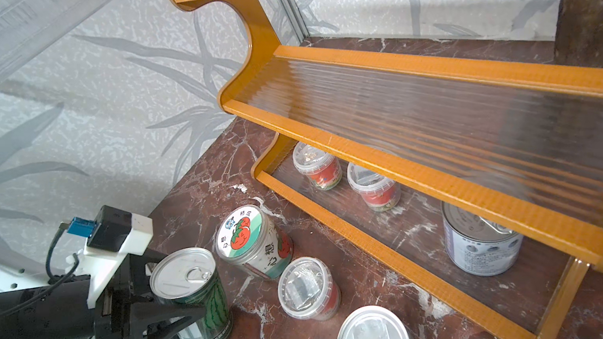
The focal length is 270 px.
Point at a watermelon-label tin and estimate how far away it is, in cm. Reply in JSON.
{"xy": [190, 287], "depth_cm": 32.2}
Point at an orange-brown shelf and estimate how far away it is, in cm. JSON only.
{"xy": [434, 164], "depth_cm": 23.2}
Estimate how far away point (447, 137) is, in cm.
24.0
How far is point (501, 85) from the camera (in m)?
0.242
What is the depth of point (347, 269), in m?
0.382
